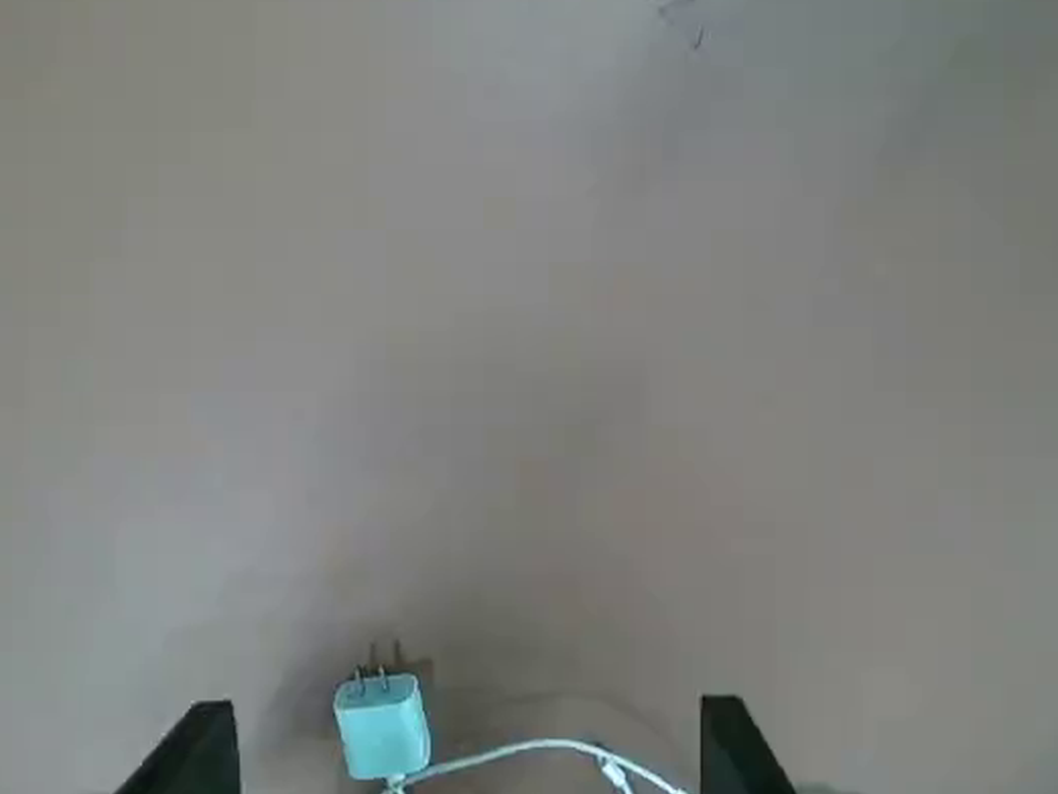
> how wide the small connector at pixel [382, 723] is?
About 1.7 inches
